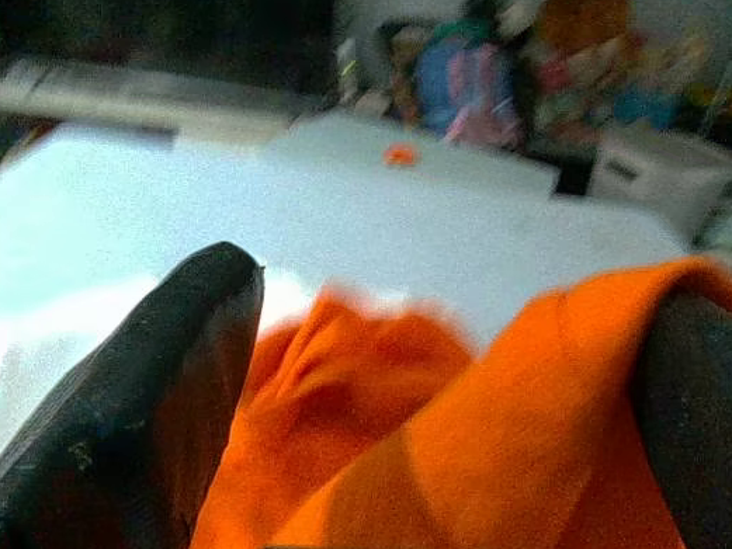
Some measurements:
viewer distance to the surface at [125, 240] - 513 millimetres
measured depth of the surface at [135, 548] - 66 millimetres
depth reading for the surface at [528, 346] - 94 millimetres
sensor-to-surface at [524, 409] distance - 90 millimetres
